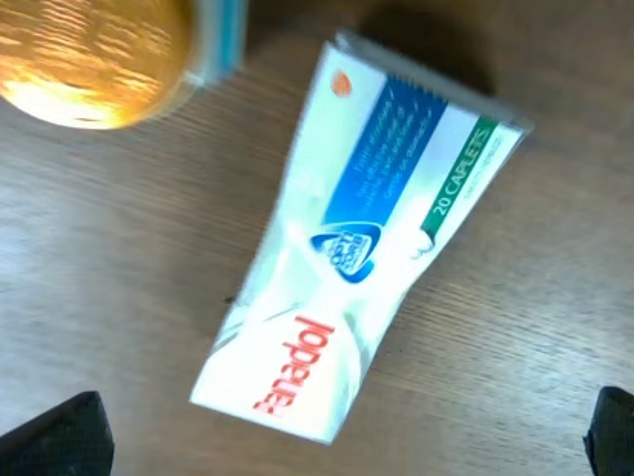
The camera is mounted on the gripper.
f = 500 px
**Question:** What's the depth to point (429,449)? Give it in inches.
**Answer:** The camera is separated from point (429,449) by 8.0 inches.

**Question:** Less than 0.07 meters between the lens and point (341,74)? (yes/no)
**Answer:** No.

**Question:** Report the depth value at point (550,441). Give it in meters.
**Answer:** From the lens, point (550,441) is about 0.194 meters away.

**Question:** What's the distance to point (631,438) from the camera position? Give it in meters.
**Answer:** From the lens, point (631,438) is about 0.078 meters away.

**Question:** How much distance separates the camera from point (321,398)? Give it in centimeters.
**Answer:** The distance between the lens and point (321,398) is 14.8 centimeters.

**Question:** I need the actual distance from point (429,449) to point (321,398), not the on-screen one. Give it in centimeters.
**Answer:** Taking depth into account, point (429,449) and point (321,398) are 8.2 centimeters apart.

